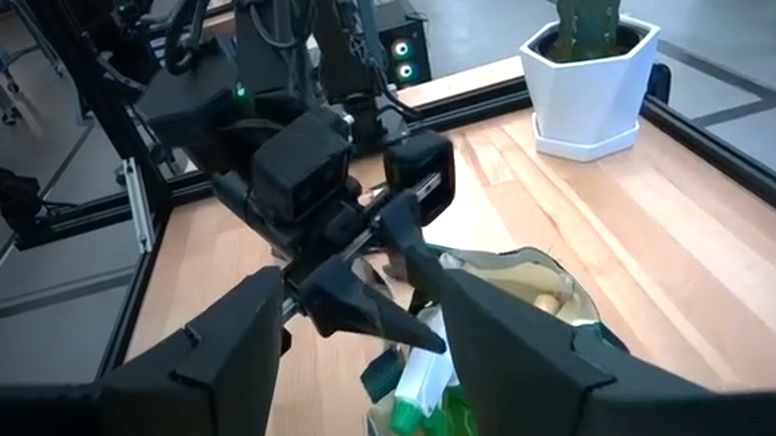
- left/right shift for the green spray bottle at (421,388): 4.2cm to the right
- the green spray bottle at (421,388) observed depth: 25.4cm
